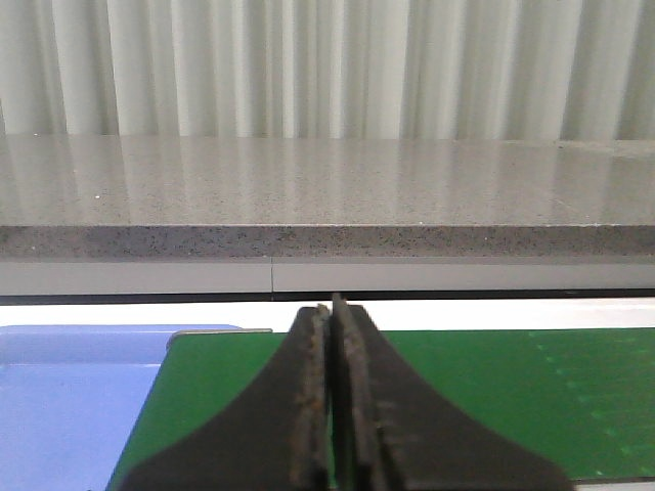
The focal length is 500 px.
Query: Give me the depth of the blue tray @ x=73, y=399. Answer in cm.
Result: Looks like 41.7 cm.
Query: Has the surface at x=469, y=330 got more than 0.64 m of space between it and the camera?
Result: No
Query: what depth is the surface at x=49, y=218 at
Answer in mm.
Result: It's roughly 560 mm from the lens.
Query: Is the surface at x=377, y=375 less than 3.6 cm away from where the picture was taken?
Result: No
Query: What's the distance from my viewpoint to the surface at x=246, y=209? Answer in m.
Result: It's roughly 0.608 m from the lens.
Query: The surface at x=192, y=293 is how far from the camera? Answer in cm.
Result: It's about 58.6 cm away.
